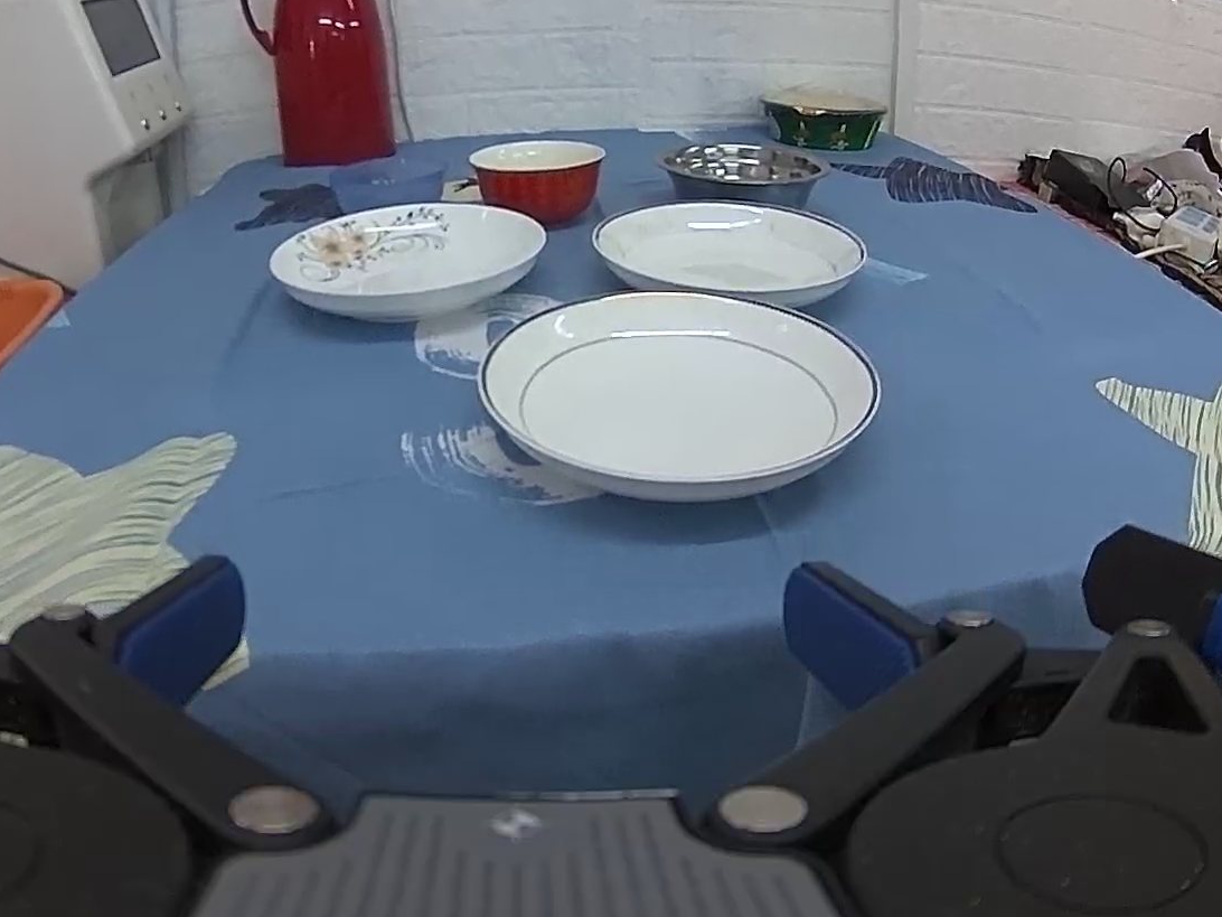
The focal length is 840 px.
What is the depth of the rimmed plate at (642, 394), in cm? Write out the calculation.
Physical size ≈ 17.5 cm
Edges: (481, 397), (879, 397)
Size in the image = 879 - 481 = 398 px
Depth = focal length × physical size / size in the image = 840 × 17.5 / 398 = 36.9 cm
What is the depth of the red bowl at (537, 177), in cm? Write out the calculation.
Physical size ≈ 9.3 cm
Edges: (478, 183), (597, 183)
Size in the image = 597 - 478 = 119 px
Depth = focal length × physical size / size in the image = 840 × 9.3 / 119 = 65.6 cm
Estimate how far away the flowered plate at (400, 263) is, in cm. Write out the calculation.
Physical size ≈ 17.7 cm
Edges: (274, 276), (540, 250)
Size in the image = √((540 - 274)² + (276 - 250)²) = 267 px
Depth = focal length × physical size / size in the image = 840 × 17.7 / 267 = 55.7 cm
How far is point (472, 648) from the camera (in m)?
0.266
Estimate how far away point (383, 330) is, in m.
0.502
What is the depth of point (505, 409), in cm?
36.8
